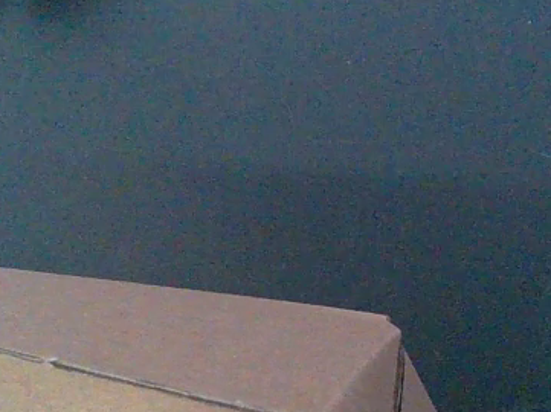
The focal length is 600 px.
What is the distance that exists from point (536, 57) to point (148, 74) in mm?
159

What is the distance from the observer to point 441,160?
0.21 metres

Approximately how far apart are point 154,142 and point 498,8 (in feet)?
0.48

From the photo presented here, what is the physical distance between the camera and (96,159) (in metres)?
0.26

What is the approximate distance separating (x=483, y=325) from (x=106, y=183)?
0.16 meters

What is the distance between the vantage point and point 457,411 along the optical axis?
0.579 feet

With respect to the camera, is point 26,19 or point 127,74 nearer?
point 127,74

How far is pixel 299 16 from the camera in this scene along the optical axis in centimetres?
25.5

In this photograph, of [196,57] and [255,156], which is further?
[196,57]

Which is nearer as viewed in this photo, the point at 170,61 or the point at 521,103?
the point at 521,103

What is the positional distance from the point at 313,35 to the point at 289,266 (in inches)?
3.82

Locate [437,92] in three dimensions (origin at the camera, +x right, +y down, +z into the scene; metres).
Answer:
(0.060, -0.042, 0.220)

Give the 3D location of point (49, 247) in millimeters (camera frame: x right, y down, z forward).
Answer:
(-91, 18, 253)

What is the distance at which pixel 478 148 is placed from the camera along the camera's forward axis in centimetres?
20.7

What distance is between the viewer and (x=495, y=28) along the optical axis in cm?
22.2

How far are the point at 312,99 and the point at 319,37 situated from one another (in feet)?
0.09

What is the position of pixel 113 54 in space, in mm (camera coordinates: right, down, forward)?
(-70, -66, 281)

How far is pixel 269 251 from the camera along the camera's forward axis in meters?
0.22

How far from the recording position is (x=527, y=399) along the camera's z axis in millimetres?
171

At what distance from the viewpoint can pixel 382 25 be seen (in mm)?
240

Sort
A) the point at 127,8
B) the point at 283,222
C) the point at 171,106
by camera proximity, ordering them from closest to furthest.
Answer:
1. the point at 283,222
2. the point at 171,106
3. the point at 127,8

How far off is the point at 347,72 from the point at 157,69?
0.08 metres

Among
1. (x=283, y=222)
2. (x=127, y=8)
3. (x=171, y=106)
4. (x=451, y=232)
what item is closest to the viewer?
(x=451, y=232)
